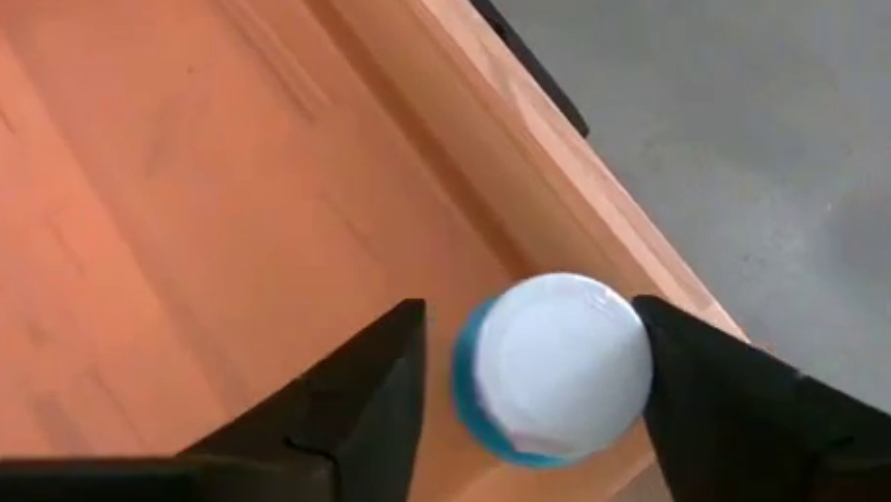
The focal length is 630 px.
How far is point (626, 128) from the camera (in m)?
1.16
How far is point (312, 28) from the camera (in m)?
0.21
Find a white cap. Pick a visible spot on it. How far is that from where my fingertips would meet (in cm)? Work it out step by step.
Where the fingertips would meet: pixel (541, 318), depth ≈ 10.9 cm
White cap: pixel (564, 349), depth ≈ 9.1 cm
Forward = object depth − fingertip depth = 9.1 − 10.9 = -1.8 cm
Right of the fingertips ≈ 0.2 cm
Down from the fingertips ≈ 0.1 cm
Distance = √(forward² + right² + down²) = √((-1.8)² + 0.2² + 0.1²) = 1.8 cm
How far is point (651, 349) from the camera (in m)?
0.09
